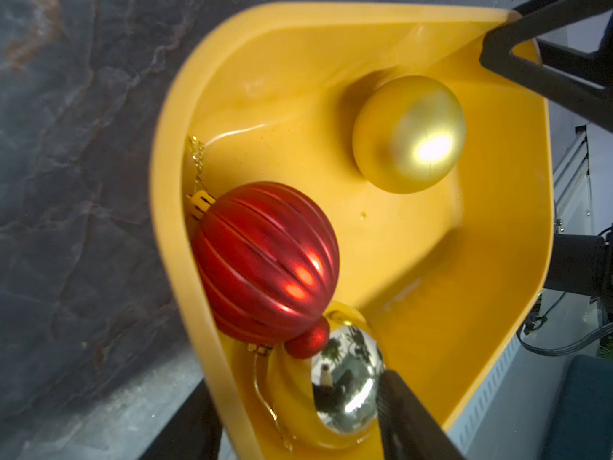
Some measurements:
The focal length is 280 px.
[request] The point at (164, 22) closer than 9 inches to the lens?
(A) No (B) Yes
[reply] B
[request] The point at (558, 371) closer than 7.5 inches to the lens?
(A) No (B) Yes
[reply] A
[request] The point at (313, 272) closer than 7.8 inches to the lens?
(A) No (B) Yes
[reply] B
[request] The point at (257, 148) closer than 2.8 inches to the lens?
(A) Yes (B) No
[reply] B
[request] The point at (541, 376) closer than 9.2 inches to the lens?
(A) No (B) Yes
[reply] A
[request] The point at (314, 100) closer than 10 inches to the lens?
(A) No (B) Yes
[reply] B
